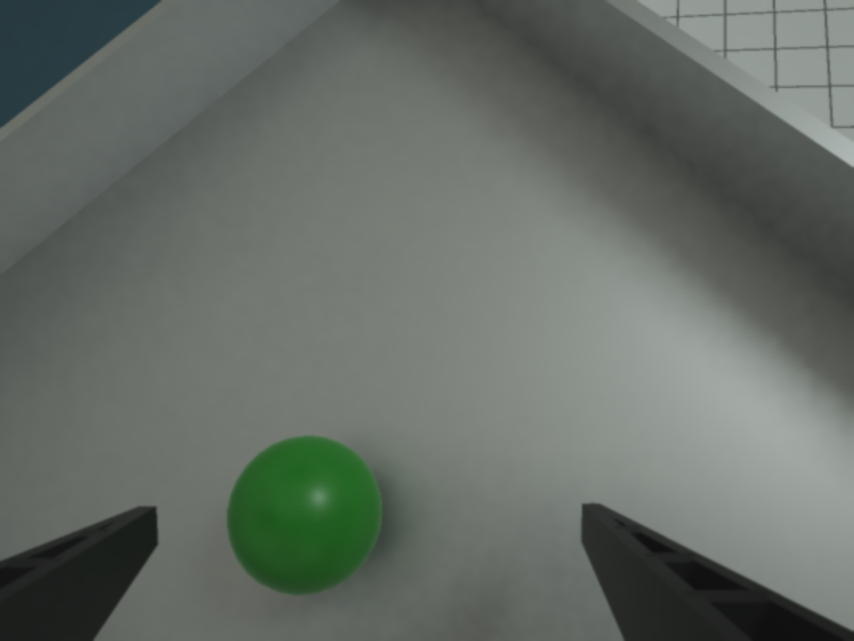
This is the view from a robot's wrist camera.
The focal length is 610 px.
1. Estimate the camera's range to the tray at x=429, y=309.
19.5 centimeters
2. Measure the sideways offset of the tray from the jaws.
1.4 centimeters to the right
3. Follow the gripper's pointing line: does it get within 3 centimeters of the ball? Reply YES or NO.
YES
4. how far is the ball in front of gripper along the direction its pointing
0.9 centimeters
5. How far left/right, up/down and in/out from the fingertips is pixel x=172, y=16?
7.3 centimeters to the left, 13.9 centimeters up, 9.3 centimeters forward
